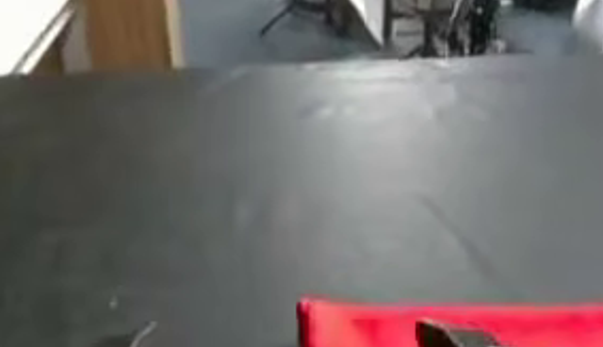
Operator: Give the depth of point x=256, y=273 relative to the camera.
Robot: 312 mm
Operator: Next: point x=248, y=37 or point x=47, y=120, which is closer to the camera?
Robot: point x=47, y=120
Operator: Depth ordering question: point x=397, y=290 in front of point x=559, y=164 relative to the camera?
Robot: yes
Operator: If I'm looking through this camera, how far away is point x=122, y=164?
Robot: 406 mm
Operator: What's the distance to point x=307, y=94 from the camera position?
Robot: 497 mm
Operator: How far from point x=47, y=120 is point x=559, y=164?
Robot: 324 mm
